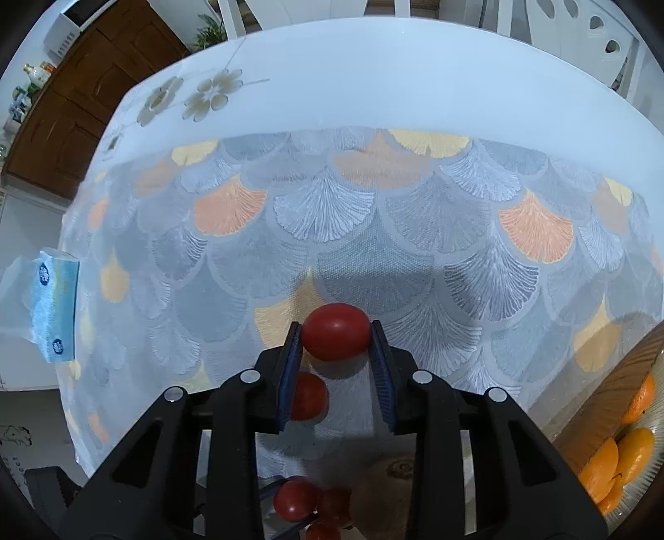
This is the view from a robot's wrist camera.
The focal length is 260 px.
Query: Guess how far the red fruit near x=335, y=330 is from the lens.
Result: 108mm from the camera.
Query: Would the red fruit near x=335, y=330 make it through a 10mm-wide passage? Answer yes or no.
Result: No.
